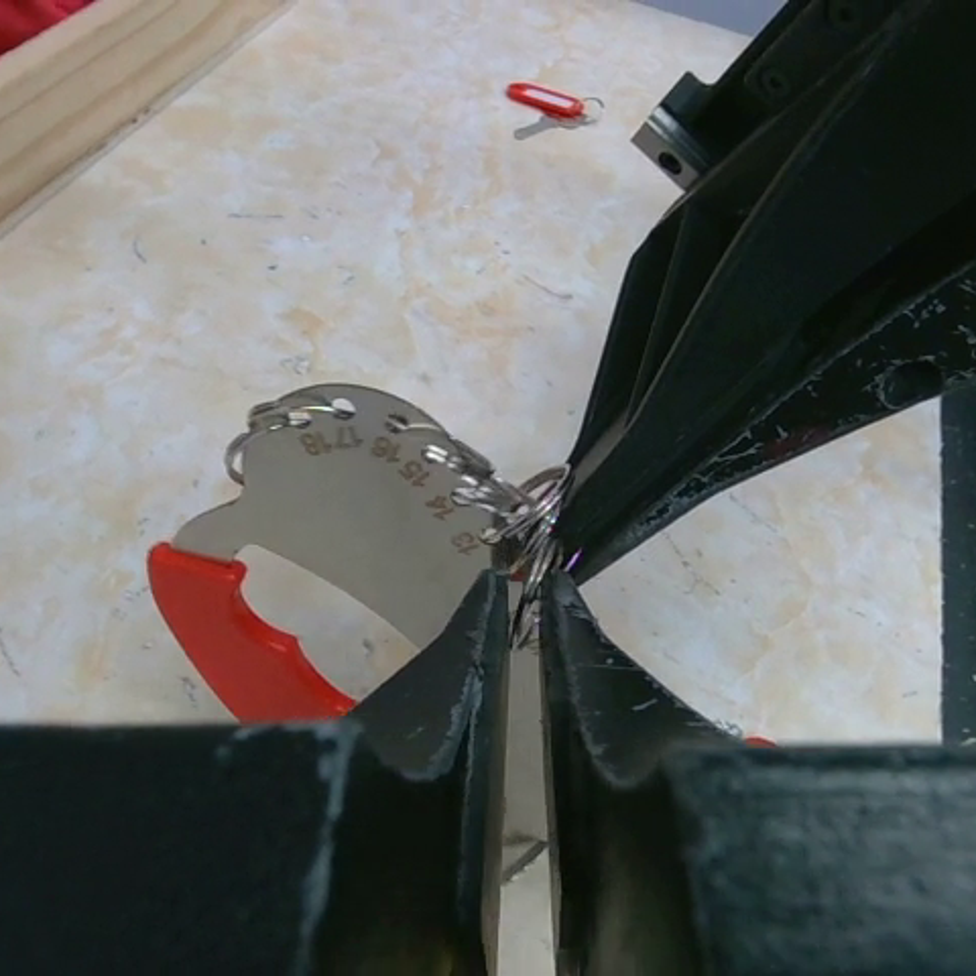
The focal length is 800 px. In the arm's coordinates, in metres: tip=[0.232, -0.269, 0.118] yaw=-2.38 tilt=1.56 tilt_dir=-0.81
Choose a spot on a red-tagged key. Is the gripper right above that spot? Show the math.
Red-tagged key: at (525, 92)
Where the gripper would land: (525, 592)
Gap right in the picture ≈ 0.004 m
Gap up in the picture ≈ 0.406 m
Picture right, in the arm's axes = (cos(yaw), sin(yaw)) = (cos(-2.38), sin(-2.38)) = (-0.724, -0.690)
Picture up, in the arm's axes = (-sin(yaw), cos(yaw)) = (0.690, -0.724)
Move = gap right * picture right + gap up * picture up = 0.004 * (-0.724, -0.690) + 0.406 * (0.690, -0.724) = (0.277, -0.297) m
New position = tip + move = (0.232, -0.269) + (0.277, -0.297) = (0.509, -0.566) m
Distance to move = sqrt(0.277^2 + (-0.297)^2) = 0.406 m
Lined up (within 0.02 m)? 0.406 >= 0.02, so no
